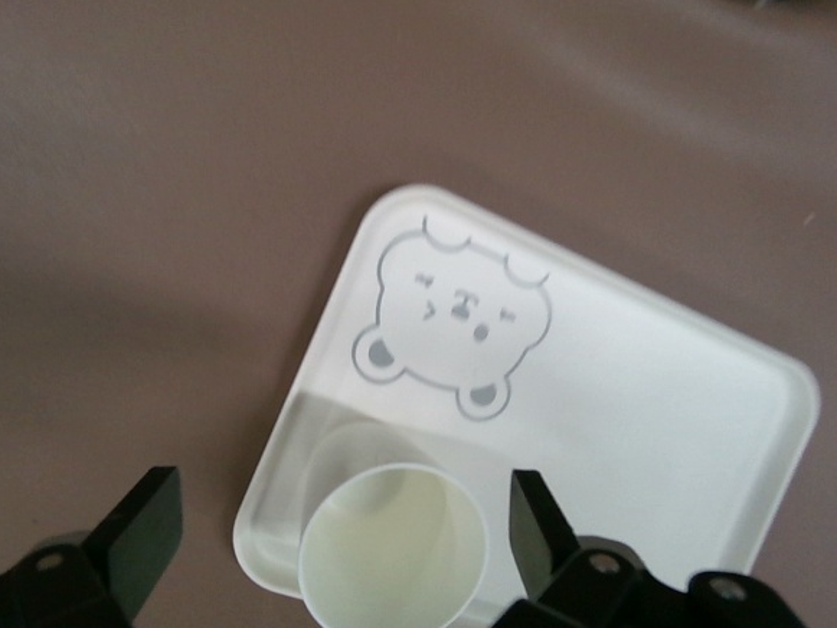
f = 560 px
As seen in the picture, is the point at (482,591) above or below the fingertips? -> below
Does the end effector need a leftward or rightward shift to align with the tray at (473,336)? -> right
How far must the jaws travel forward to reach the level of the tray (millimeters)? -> 137
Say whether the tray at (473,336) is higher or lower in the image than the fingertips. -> higher
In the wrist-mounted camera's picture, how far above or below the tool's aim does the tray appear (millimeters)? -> up 25
